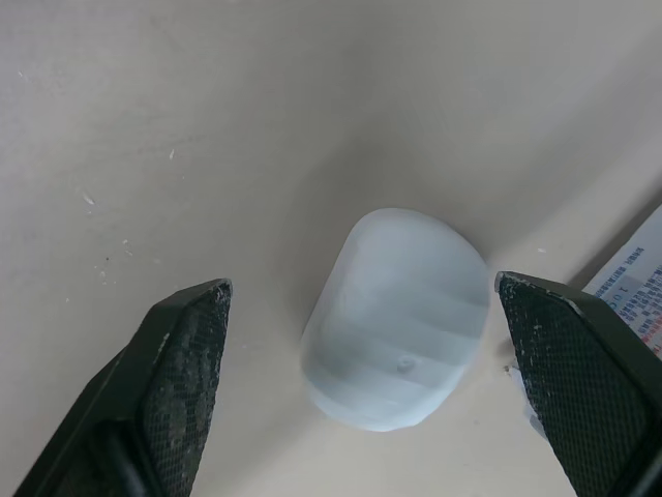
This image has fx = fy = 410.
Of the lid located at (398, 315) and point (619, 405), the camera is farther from the lid located at (398, 315).
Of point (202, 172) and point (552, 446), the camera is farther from point (202, 172).
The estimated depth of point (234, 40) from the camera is 9.3 cm.
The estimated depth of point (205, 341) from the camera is 8.1 cm.
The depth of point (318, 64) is 9.4 cm.
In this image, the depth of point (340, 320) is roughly 9.6 cm.
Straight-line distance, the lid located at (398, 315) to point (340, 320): 1.4 cm.
